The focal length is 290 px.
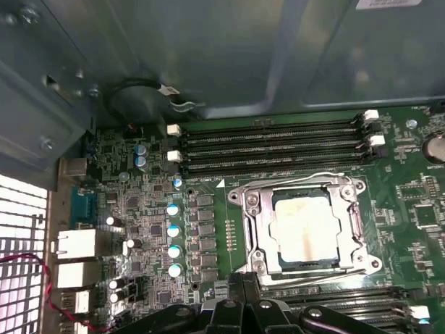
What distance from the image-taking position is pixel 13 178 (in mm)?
150

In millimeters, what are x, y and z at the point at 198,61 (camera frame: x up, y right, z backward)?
(62, -14, -169)

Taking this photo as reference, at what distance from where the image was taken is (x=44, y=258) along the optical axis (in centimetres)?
16.9

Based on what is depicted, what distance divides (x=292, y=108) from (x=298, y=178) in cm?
5.6

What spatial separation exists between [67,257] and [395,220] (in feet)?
0.743

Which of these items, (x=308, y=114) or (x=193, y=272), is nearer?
(x=193, y=272)

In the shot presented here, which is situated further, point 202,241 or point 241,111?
point 241,111

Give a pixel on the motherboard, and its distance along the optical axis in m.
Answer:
(146, 213), 0.212 m

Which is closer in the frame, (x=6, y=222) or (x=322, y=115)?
(x=6, y=222)

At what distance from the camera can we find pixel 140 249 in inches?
8.05

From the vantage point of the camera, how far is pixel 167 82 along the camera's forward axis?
0.188 meters

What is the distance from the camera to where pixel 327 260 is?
0.642 feet

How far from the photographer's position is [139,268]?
0.659 ft

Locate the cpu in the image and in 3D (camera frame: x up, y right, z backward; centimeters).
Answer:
(303, 228), at (-4.4, 5.7, -19.9)

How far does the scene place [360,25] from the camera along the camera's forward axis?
0.482ft

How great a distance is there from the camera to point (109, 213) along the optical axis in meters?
0.212

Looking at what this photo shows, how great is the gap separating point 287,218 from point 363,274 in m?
0.065

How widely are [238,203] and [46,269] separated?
0.129m

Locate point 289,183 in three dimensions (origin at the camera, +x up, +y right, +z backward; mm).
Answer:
(-12, 50, -215)
